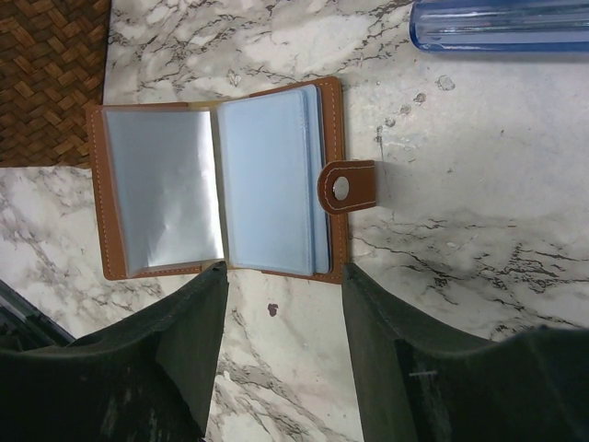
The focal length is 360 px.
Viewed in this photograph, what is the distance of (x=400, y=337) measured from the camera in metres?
0.073

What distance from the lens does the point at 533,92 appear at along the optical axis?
0.132 m

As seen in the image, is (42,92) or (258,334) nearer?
(258,334)

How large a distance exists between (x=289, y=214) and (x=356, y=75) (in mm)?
75

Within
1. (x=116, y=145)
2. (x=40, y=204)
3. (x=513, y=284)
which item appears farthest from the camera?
(x=40, y=204)

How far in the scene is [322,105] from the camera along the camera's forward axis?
0.175m

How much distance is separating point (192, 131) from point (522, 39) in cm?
16.6

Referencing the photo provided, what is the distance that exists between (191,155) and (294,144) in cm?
6.9

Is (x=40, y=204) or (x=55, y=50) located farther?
(x=40, y=204)

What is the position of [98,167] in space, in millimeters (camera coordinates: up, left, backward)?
(32, 114, -206)

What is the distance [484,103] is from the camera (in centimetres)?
14.2

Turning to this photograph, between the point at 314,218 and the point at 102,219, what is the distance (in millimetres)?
124

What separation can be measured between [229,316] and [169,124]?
0.131 metres

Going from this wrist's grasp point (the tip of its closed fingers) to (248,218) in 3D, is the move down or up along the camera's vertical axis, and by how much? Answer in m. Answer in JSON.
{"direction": "up", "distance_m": 0.022}

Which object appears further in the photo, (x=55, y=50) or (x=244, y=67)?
(x=55, y=50)

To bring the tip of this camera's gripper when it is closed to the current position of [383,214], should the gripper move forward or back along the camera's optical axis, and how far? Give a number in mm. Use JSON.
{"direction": "forward", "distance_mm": 25}

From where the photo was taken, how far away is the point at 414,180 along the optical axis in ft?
0.532

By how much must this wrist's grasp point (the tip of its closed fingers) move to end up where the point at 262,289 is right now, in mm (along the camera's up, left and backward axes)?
(-22, 16, -78)

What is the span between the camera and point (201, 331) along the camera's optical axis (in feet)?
0.355

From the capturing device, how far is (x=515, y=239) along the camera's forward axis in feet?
0.470

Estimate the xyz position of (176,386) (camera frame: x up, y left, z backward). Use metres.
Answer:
(-0.039, 0.029, -0.087)

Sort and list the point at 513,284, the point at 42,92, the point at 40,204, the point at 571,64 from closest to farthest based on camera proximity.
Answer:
the point at 571,64, the point at 513,284, the point at 42,92, the point at 40,204

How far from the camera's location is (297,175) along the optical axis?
184mm

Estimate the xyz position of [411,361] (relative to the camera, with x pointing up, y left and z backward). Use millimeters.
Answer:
(-22, -18, -58)

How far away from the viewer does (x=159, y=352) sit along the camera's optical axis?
77 millimetres

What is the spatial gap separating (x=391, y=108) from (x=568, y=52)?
6.6 centimetres

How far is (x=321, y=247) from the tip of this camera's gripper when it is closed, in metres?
0.041
